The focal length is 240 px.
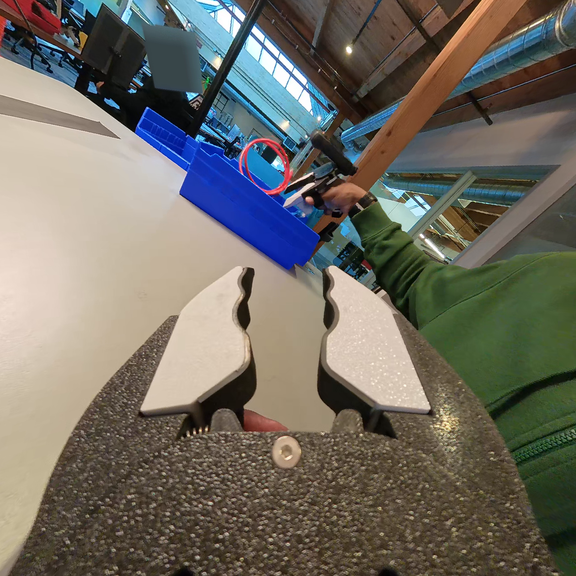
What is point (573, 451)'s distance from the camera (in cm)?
18.9

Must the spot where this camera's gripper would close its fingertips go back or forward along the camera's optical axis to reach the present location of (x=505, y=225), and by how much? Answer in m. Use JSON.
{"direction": "forward", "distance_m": 1.852}

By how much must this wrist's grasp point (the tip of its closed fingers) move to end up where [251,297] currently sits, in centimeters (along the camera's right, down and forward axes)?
(-5.0, 2.3, 18.6)

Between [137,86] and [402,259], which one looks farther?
[137,86]

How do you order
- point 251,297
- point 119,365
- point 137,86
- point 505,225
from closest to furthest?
point 119,365, point 251,297, point 137,86, point 505,225

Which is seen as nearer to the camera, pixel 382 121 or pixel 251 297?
pixel 251 297

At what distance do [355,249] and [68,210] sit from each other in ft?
15.845

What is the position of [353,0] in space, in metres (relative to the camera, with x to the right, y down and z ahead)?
(0.931, -4.107, 3.448)

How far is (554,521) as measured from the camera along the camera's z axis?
0.581 ft

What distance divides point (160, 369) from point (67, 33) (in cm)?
302.6

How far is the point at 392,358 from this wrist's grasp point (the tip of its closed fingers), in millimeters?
83

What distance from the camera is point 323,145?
0.518m

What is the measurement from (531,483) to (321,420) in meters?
0.171

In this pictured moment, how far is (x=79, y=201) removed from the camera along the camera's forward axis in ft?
0.815

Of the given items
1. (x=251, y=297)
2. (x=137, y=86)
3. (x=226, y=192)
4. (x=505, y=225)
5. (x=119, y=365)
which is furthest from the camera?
(x=505, y=225)

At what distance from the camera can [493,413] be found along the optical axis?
0.246 meters

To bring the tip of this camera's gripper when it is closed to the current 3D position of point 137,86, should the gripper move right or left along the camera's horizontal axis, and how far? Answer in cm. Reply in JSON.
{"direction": "left", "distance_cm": 106.6}

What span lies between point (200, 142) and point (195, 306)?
0.474m

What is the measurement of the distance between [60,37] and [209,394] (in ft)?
9.262

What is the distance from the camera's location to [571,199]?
1.758 meters

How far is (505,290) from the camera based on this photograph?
1.086 ft

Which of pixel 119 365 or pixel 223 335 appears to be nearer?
pixel 223 335

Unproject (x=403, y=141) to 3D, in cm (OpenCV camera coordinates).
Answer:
(77.3, -97.7, 161.0)

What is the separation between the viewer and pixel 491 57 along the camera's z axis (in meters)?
1.878

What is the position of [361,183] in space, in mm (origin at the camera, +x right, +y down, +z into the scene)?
(522, -740, 1706)

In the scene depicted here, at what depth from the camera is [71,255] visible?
0.189 metres

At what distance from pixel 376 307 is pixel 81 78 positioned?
10.729ft
